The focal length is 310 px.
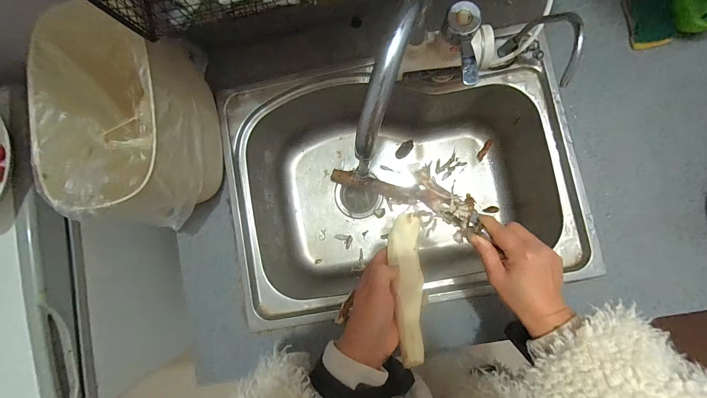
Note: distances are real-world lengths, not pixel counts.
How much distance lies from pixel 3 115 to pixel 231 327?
503mm

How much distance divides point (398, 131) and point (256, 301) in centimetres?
45.7

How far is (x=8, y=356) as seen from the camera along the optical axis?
2.766 ft

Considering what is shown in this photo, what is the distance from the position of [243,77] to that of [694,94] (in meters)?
0.738

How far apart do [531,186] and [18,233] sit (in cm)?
92.9

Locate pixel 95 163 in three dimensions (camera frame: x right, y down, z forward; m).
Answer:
(-0.322, -0.044, 0.386)

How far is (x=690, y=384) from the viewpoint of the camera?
264 millimetres

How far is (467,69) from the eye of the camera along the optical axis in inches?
14.72

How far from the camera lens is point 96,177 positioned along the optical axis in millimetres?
371

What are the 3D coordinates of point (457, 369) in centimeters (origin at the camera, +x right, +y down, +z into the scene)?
(13.0, 21.3, 38.6)

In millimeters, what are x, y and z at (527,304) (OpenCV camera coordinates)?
(187, 114, 333)

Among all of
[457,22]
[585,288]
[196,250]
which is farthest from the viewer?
[196,250]

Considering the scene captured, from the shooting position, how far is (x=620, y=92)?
0.504 meters

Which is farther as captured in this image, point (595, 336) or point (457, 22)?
point (457, 22)

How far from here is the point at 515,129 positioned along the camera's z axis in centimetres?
65.6

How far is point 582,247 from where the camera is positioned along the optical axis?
489 mm

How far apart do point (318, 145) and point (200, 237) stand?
332 millimetres

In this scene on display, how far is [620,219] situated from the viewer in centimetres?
49.0

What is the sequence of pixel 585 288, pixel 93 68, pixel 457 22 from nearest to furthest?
pixel 457 22 → pixel 93 68 → pixel 585 288

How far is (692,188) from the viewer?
1.577ft

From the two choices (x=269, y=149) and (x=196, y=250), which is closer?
(x=196, y=250)

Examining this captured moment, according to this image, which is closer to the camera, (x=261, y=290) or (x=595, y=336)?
(x=595, y=336)

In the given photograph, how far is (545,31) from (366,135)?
1.377 feet
